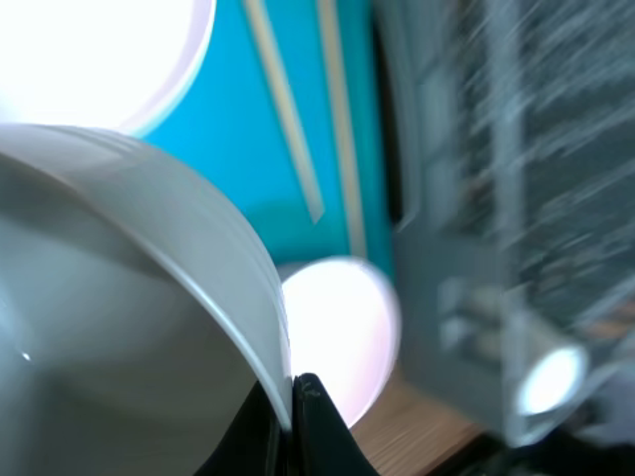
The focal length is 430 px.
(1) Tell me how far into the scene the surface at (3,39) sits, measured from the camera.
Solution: It's 17.8 cm away.
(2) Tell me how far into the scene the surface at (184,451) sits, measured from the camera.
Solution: It's 12.8 cm away.
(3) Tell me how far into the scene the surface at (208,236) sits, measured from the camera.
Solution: It's 8.1 cm away.
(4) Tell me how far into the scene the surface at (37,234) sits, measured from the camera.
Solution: It's 11.9 cm away.
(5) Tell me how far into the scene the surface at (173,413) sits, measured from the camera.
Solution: It's 13.2 cm away.
